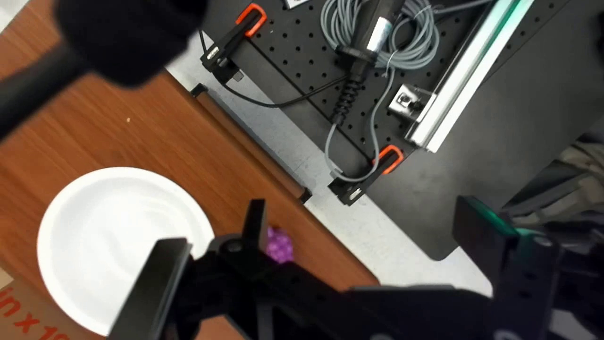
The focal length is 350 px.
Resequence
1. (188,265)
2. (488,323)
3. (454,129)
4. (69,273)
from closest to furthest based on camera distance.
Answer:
(488,323) → (188,265) → (69,273) → (454,129)

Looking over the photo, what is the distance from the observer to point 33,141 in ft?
1.495

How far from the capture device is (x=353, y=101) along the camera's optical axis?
437 mm

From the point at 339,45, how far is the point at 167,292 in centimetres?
42.9

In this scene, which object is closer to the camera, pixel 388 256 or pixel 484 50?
pixel 484 50

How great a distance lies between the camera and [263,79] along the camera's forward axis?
48.7cm

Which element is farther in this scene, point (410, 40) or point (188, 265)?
point (410, 40)

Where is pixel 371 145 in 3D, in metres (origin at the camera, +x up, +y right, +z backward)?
(0.036, 0.097, -0.488)

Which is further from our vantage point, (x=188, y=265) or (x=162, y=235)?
(x=162, y=235)

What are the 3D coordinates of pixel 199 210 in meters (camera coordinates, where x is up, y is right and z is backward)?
(-0.045, -0.117, -0.396)

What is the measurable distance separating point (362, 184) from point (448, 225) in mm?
155

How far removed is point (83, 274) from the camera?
0.437 m

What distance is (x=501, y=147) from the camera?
490 millimetres

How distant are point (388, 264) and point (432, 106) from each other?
0.923 m

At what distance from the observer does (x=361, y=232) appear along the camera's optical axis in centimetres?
123.9

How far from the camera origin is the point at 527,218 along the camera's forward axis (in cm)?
83.6

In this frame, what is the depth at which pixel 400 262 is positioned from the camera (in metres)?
1.248

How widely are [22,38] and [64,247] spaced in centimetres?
27.0

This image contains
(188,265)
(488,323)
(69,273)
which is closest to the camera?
(488,323)

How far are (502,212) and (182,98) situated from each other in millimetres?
808

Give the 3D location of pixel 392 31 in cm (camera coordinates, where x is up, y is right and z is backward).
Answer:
(18.4, 12.0, -45.7)

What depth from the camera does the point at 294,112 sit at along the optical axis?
0.494m

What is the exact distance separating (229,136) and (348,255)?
0.231 meters
